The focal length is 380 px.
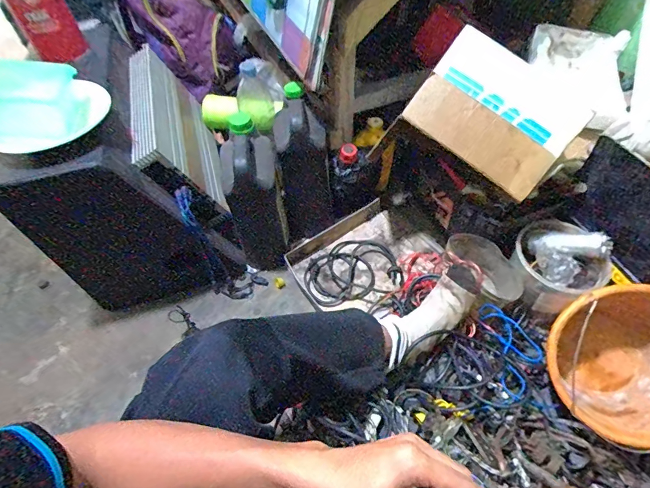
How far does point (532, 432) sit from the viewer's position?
2.135ft

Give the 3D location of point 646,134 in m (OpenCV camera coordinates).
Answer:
(0.631, -0.215, 0.747)

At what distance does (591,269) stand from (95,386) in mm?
1072

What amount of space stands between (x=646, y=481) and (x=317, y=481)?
65.4cm

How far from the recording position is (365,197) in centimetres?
94.8

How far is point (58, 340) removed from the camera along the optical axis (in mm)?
886

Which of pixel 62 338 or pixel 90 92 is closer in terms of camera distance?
pixel 90 92

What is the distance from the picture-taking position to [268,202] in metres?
0.852

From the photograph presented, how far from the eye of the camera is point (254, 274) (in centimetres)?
93.1

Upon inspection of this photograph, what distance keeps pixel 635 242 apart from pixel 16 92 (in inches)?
43.97

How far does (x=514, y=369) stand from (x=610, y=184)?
0.388m

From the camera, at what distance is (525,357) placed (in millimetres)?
708

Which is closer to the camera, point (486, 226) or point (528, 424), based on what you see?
point (528, 424)

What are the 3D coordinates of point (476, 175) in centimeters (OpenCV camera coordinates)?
(32.4, -14.7, 81.3)

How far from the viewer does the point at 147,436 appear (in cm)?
35.1

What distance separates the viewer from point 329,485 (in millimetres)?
306

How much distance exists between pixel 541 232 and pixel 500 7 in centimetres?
49.3

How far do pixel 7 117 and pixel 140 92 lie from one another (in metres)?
0.227

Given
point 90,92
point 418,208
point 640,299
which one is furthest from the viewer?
point 418,208

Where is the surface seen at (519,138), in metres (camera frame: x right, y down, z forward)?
(0.330, -0.179, 0.646)

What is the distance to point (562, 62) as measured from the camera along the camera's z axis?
86.9 centimetres

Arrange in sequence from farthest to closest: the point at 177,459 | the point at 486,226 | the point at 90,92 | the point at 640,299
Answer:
the point at 486,226
the point at 90,92
the point at 640,299
the point at 177,459

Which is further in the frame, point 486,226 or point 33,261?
point 33,261
